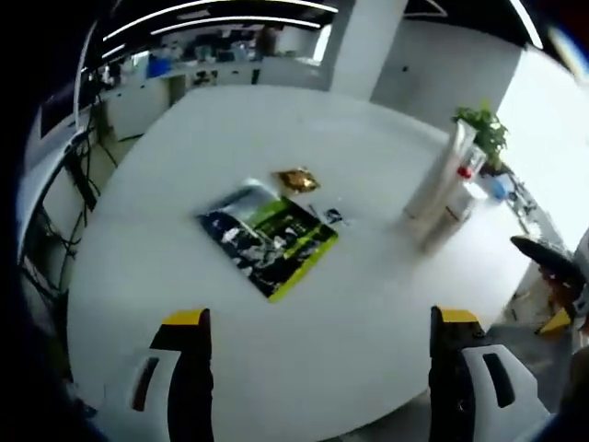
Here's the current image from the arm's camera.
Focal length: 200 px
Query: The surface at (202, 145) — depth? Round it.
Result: 32 centimeters
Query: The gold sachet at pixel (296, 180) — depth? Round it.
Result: 30 centimeters
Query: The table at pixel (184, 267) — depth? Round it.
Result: 17 centimeters
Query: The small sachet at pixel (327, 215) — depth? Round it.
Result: 27 centimeters
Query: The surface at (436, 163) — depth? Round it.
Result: 20 centimeters
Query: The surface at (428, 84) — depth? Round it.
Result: 181 centimeters
